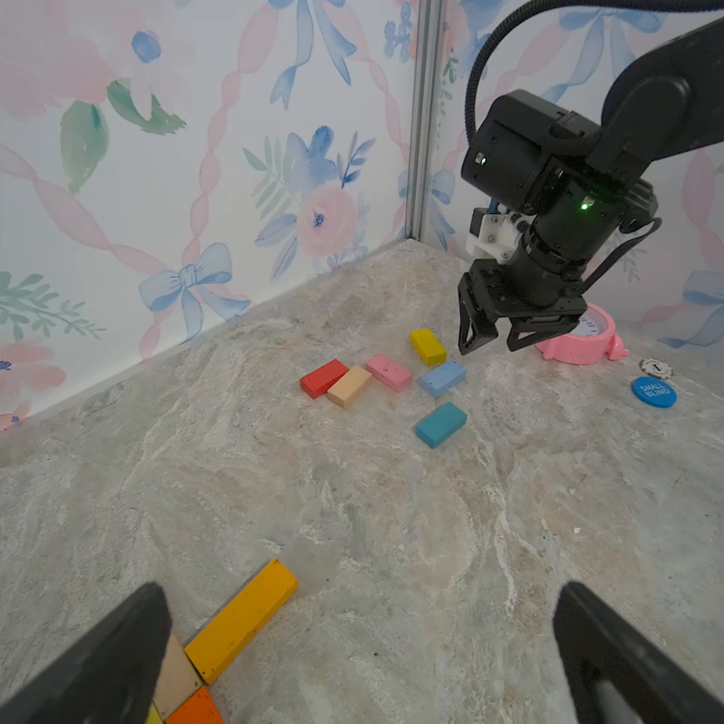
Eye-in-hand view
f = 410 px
Query: Please state the horizontal and vertical adjustment that aligns the gripper's axis with the yellow block located at (253,607). No need to be exact. Tell me briefly.
Result: That's 4 in left and 9 in down.
Query: What is the current distance between the fingertips and the red block located at (314,383)? No need to be exact. Tell me briefly.
Result: I'd put it at 17 in.
Query: L/R offset to the teal block located at (442,423) from the tips? No need to be exact. Tell me briefly.
Result: From here, 4 in right.
